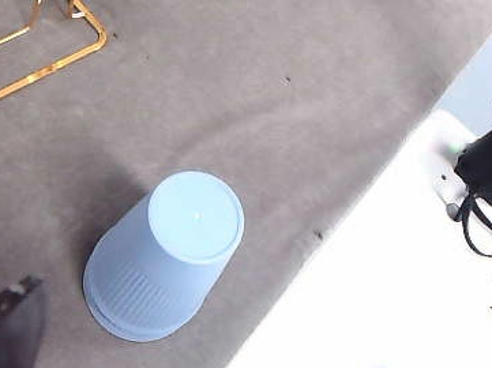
- Is the ribbed blue cup near (151, 271) positioned to the left or right of the gripper in this frame?
- Confirmed: left.
- How far in the gripper's pointing direction does the ribbed blue cup near (151, 271) lie beyond the fingertips, in centimetres?
- About 20.0 centimetres along the axis.
